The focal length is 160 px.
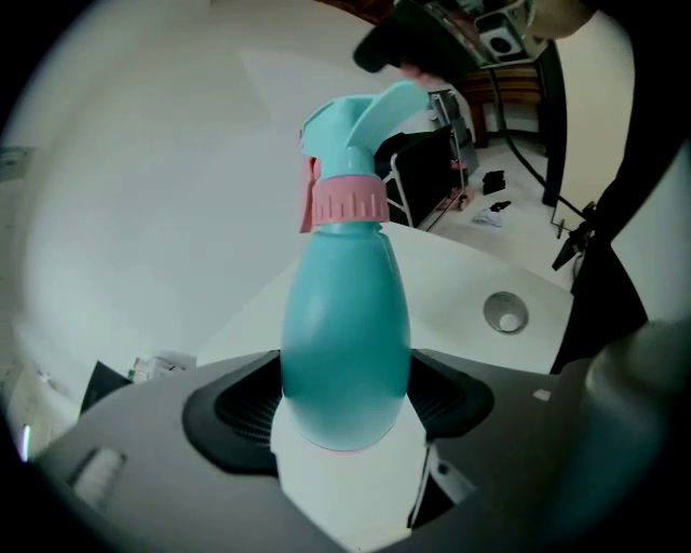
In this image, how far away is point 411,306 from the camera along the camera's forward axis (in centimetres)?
24.7

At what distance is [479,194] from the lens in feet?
4.306

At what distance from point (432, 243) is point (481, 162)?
2668mm

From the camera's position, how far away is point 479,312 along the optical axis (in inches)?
7.46

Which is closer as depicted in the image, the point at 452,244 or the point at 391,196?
the point at 452,244

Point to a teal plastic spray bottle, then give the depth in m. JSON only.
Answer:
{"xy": [346, 324], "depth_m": 0.055}

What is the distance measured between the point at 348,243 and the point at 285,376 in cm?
6.7

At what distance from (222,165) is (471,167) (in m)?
2.492

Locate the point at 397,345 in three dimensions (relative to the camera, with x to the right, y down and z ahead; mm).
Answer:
(21, 30, 62)

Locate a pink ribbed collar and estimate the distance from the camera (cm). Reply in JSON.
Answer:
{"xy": [348, 200], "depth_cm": 5.6}

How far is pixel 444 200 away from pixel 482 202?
0.492 m

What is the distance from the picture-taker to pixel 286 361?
6.6 centimetres

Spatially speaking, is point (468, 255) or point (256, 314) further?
point (256, 314)

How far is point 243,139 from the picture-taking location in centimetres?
60.3

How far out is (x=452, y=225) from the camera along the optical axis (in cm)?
124.6

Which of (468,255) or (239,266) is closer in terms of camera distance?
(468,255)

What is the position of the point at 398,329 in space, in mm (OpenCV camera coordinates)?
(21, 23, 61)

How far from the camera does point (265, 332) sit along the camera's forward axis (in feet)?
1.224

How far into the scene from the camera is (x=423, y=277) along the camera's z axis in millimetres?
270
